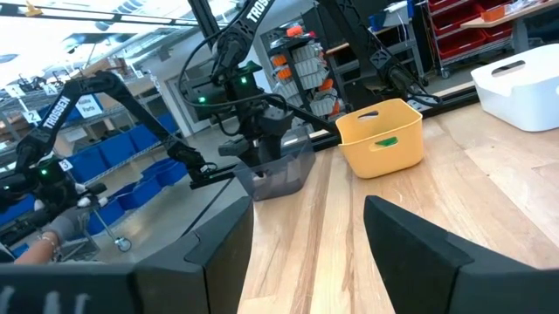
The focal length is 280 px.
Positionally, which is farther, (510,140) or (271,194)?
(271,194)

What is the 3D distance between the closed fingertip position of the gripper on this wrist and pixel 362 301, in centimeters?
22.5

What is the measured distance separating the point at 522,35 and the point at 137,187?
3.96 m

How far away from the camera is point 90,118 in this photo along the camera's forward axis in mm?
3227

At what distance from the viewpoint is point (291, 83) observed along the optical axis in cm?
257.3

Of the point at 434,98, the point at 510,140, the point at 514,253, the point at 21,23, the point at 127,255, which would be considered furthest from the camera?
the point at 21,23

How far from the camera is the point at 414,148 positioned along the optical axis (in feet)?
1.49

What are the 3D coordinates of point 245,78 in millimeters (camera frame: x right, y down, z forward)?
(-62, -150, 521)

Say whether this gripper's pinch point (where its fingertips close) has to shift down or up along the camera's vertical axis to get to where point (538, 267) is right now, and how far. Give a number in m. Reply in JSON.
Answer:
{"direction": "down", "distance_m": 0.075}

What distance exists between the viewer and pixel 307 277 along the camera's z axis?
34.1cm

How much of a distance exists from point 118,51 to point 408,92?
4749 mm

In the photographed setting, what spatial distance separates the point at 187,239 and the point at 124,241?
307.1 centimetres

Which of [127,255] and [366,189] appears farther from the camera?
[127,255]

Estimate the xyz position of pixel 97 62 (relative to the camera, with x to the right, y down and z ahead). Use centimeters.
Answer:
(-266.6, -142.2, 409.4)

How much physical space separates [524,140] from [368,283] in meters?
0.34

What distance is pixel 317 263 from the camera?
0.36m

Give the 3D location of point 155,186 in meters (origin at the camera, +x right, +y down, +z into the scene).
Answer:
(-1.486, 0.323, 3.385)

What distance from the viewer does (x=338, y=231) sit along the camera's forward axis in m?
0.40

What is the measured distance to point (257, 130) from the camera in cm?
54.6

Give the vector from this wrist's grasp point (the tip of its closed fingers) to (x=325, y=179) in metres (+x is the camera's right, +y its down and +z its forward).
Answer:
(0.083, 0.022, 0.466)

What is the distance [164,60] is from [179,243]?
5.02m

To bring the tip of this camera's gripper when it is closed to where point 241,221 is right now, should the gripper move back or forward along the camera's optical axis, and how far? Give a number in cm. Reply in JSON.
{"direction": "back", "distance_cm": 2.6}

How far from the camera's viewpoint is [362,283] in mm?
301

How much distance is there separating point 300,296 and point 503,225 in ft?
0.76

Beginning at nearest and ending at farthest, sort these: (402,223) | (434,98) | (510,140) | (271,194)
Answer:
1. (402,223)
2. (510,140)
3. (271,194)
4. (434,98)

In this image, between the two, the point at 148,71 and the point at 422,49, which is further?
the point at 148,71

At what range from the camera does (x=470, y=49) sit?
11.302 ft
